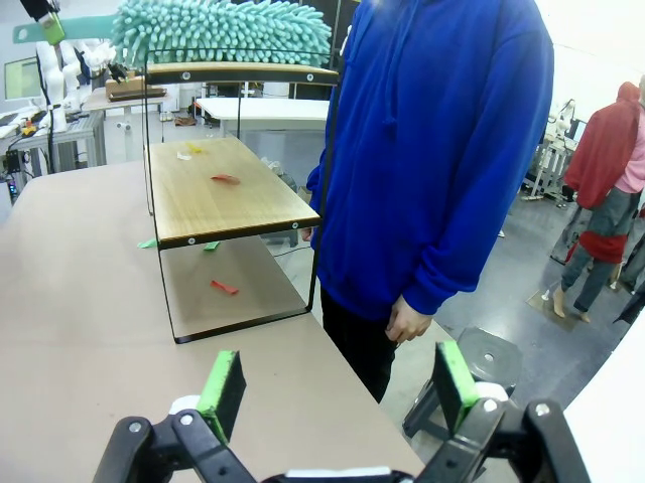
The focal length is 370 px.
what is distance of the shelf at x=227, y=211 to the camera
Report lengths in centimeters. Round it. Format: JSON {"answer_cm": 44}
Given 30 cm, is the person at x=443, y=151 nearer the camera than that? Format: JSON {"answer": false}
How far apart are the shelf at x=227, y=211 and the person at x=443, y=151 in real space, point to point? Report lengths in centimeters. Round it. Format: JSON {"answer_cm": 29}
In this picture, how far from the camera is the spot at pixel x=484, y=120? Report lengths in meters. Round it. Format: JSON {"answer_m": 0.40}
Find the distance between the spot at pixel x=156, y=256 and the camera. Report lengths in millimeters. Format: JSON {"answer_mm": 616}
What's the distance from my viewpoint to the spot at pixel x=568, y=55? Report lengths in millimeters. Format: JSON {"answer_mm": 3949}
